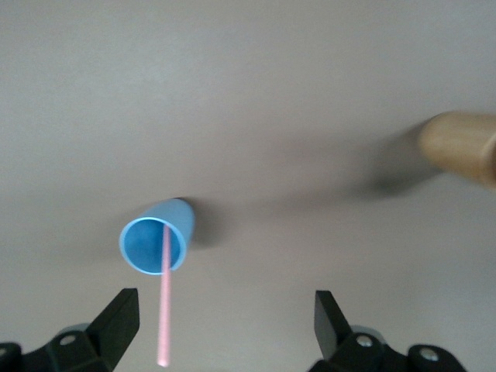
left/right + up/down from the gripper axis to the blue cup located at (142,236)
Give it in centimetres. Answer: left by 13.5 centimetres, down by 3.7 centimetres
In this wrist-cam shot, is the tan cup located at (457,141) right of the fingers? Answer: yes
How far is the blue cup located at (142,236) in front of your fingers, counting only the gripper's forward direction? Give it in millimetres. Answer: ~247 millimetres
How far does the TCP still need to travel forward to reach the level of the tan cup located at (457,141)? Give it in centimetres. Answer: ~18.8 centimetres
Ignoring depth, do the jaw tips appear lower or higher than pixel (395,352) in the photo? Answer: higher
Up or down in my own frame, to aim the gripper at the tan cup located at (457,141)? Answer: up
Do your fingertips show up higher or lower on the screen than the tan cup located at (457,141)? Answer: lower
